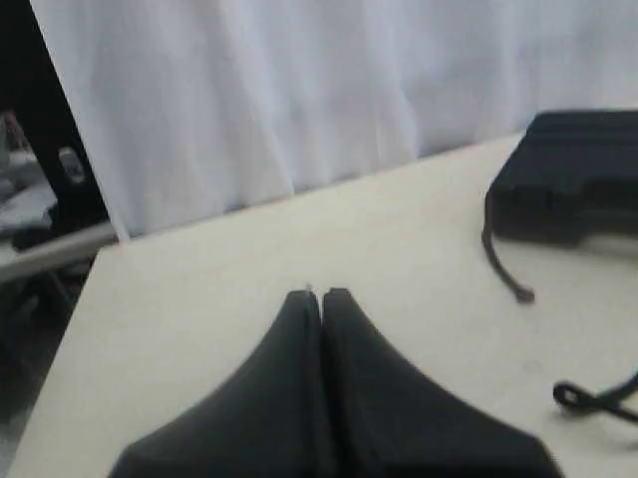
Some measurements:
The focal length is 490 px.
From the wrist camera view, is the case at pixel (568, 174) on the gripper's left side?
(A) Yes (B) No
B
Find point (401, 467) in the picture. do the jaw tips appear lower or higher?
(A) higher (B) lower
A
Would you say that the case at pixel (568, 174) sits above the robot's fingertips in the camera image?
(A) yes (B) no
A
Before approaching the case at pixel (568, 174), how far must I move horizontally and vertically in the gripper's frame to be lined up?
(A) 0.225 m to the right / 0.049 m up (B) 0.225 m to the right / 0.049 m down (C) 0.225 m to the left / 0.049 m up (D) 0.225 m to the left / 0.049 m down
B
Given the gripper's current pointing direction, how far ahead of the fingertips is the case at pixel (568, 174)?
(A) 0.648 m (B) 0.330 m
B
